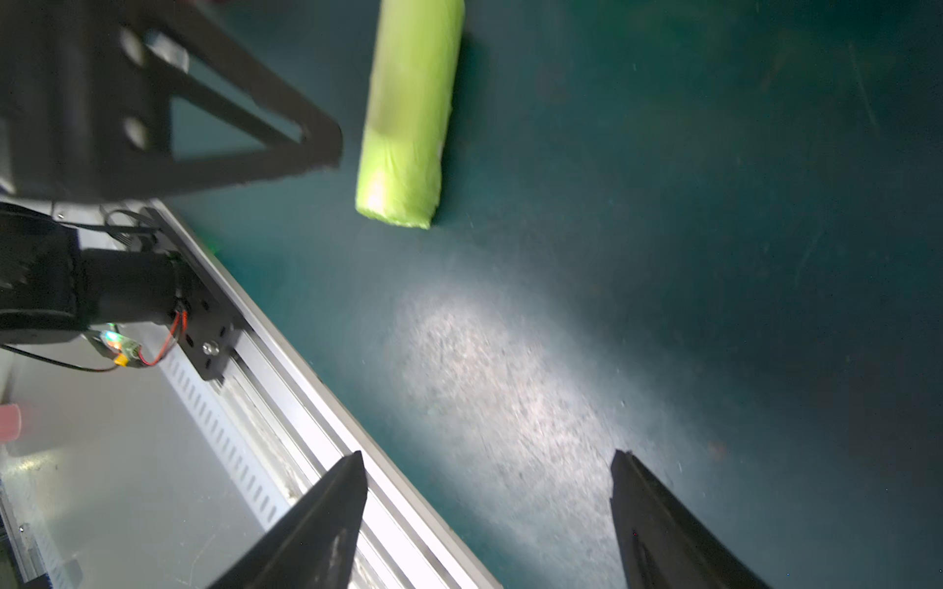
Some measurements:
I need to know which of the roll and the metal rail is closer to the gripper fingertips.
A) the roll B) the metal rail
A

